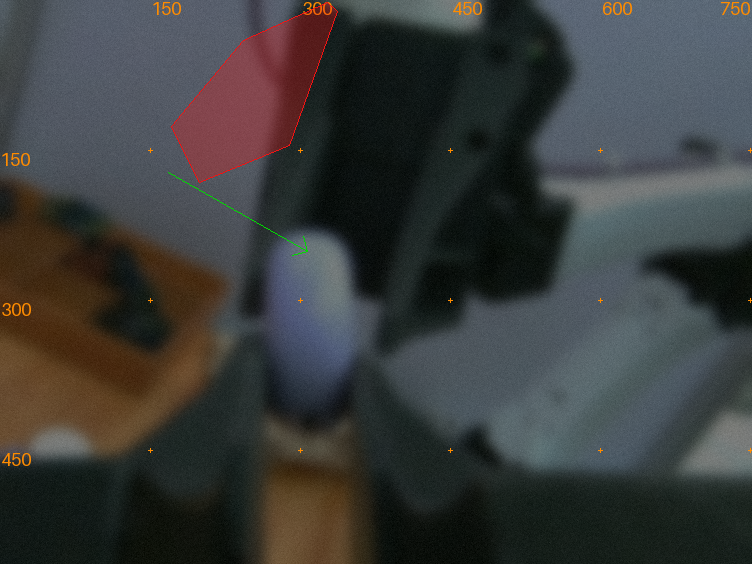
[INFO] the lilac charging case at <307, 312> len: 4 centimetres.
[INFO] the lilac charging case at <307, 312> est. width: 2 centimetres.
